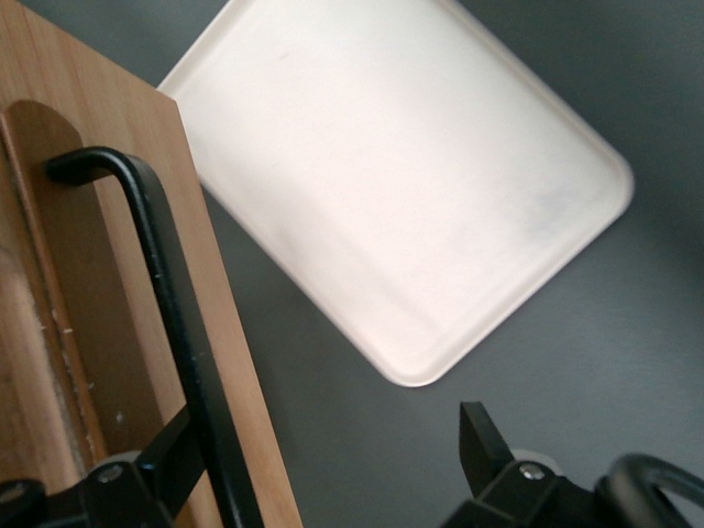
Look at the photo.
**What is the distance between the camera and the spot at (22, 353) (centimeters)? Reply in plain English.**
The estimated depth of the spot at (22, 353) from the camera is 12.8 cm.

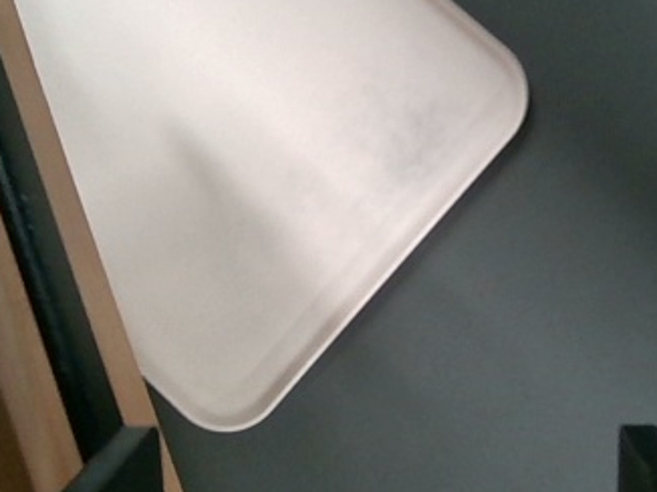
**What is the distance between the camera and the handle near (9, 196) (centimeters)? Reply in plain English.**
The estimated depth of the handle near (9, 196) from the camera is 19.4 cm.

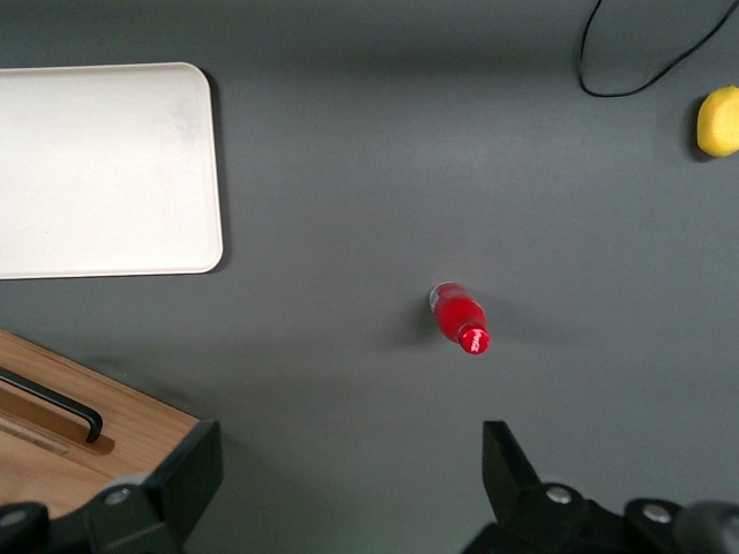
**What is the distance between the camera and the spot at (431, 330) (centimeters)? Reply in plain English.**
The estimated depth of the spot at (431, 330) from the camera is 61.8 cm.

